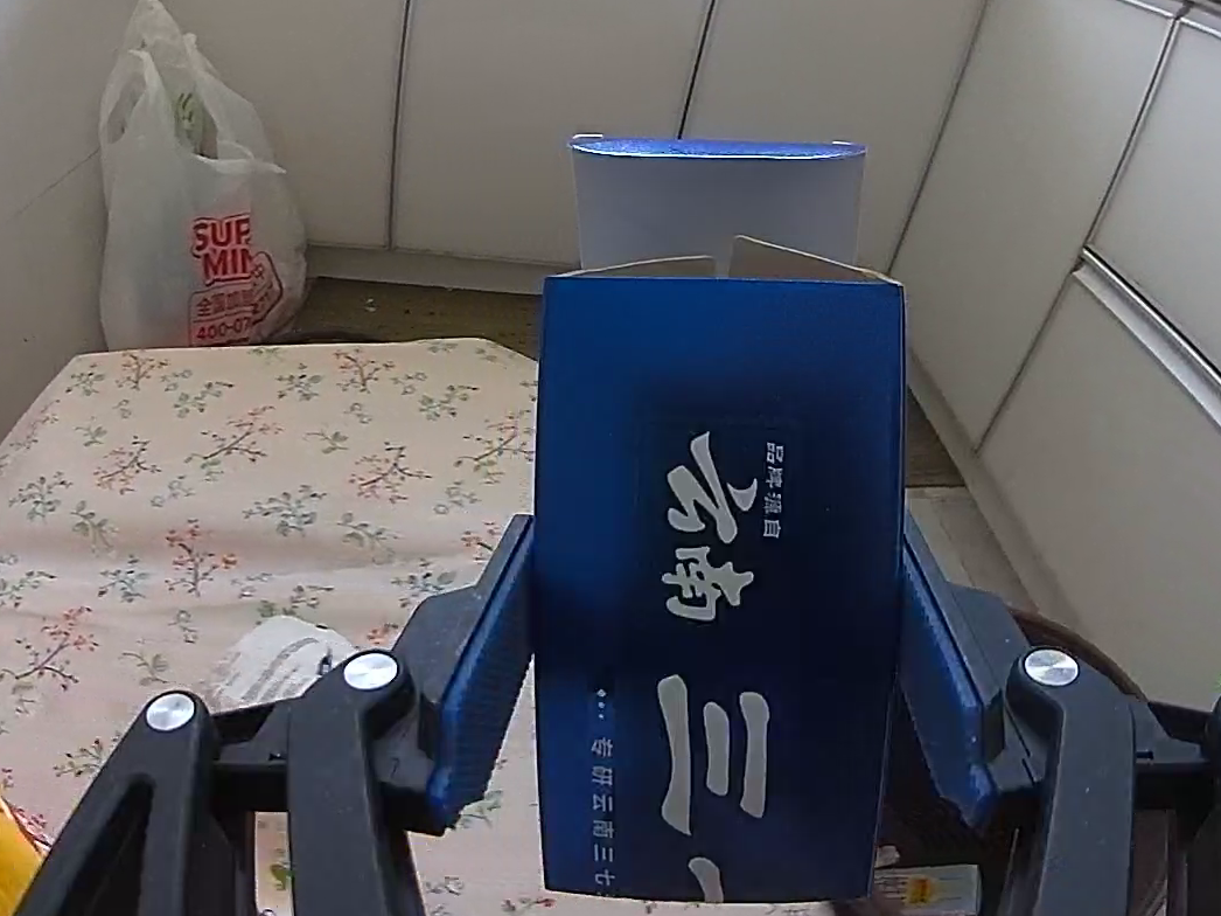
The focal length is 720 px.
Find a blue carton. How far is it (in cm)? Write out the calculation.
Pixel: (714, 574)
Edges: (533, 566), (899, 574)
Size in pixels = √((899 - 533)² + (574 - 566)²) = 366 px
Actual size ≈ 5.5 cm
Distance from the camera = focal length × actual size / size in pixels = 720 × 5.5 / 366 = 10.8 cm
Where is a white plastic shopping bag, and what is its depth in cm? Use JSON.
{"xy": [202, 258], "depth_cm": 72.2}
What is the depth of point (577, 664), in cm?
10.0
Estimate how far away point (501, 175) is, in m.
0.977
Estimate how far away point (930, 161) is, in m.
1.088
